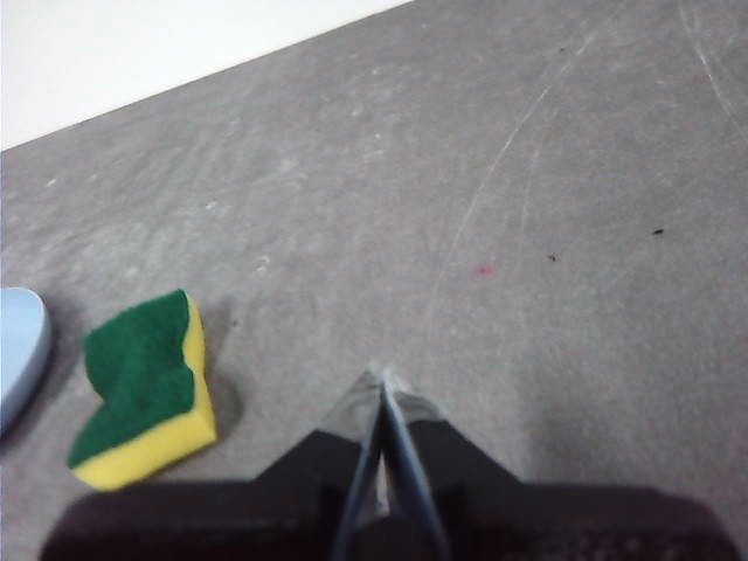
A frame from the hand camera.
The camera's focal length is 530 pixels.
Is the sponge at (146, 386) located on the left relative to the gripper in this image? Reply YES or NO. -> YES
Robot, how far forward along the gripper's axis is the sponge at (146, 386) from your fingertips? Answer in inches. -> approximately 4.5 in
